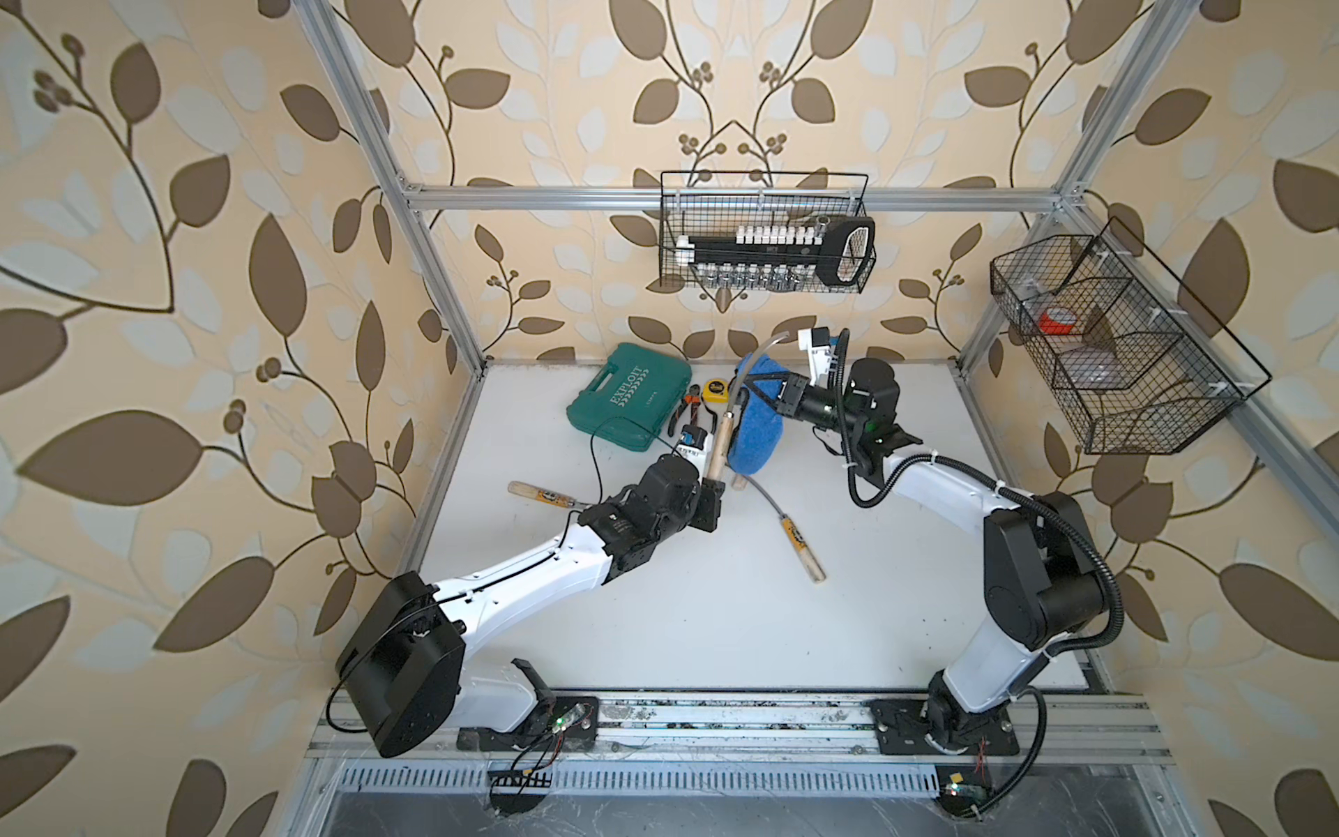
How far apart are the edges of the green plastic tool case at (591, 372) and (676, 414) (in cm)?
22.4
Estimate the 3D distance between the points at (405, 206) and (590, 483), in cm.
65.8
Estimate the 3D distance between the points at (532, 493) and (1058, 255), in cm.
108.3
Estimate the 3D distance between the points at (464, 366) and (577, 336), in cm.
29.0
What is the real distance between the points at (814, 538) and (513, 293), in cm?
80.7
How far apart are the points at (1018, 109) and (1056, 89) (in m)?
0.055
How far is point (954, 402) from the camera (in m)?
1.169
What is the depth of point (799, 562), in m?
0.920
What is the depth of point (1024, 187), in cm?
93.3
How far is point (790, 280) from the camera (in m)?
0.897
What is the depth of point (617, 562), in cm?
58.0
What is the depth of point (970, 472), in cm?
57.0
